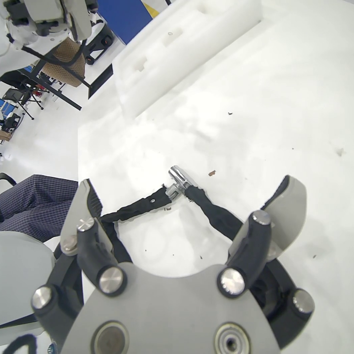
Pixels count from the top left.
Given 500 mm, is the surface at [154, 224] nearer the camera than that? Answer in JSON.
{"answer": true}
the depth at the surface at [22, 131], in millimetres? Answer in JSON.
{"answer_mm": 3660}
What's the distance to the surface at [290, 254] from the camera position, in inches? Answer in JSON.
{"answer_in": 6.0}
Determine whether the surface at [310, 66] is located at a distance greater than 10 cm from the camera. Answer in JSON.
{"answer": true}
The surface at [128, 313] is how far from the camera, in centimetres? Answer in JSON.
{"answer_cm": 5.2}
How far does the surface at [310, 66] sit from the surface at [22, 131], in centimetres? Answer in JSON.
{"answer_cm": 531.4}
